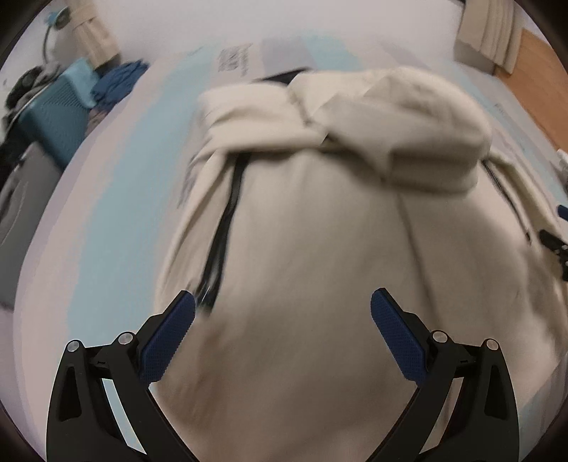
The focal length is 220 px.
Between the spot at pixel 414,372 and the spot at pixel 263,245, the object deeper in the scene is the spot at pixel 263,245.
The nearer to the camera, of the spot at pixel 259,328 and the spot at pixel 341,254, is the spot at pixel 259,328.
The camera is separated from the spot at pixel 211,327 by 17.2cm.
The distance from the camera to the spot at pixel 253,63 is 44.1cm.
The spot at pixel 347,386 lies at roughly 13.8cm from the camera.
